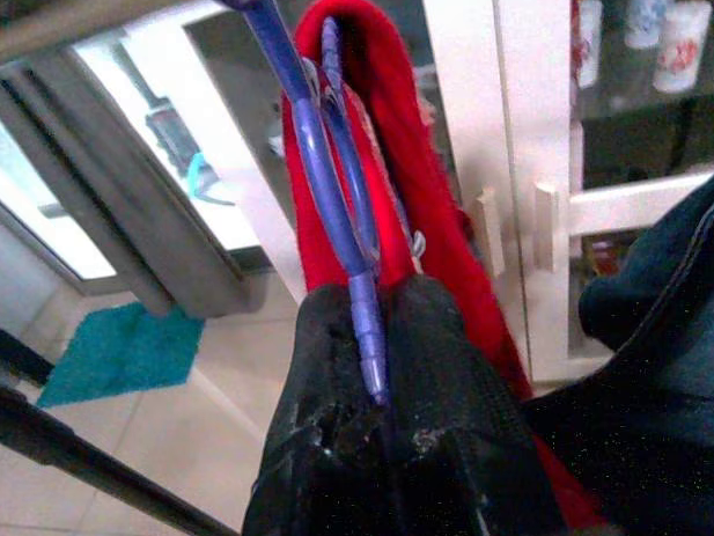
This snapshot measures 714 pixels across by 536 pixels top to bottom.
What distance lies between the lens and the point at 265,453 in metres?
0.06

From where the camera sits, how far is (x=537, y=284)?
622 millimetres

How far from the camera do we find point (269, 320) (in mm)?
1019

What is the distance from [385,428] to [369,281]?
26mm

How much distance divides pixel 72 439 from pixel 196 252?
2.420 feet

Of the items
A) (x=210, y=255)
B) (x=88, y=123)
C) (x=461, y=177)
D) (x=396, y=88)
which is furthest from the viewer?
(x=210, y=255)

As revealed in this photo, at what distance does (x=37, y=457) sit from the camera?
1.144 ft

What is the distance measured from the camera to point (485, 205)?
20.14 inches

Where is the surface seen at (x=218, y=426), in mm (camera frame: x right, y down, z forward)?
(-262, 298, 884)

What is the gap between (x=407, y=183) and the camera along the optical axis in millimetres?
150

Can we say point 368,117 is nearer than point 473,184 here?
Yes

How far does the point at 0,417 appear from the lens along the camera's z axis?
0.31 metres

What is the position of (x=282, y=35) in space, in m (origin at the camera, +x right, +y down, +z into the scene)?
(-0.010, -0.031, 0.062)

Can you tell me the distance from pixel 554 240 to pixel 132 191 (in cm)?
75.9

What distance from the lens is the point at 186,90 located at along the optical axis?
1.619ft

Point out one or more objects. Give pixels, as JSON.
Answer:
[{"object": "purple hanger", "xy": [330, 196]}]

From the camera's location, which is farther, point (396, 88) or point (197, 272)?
point (197, 272)

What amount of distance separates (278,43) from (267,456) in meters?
0.05
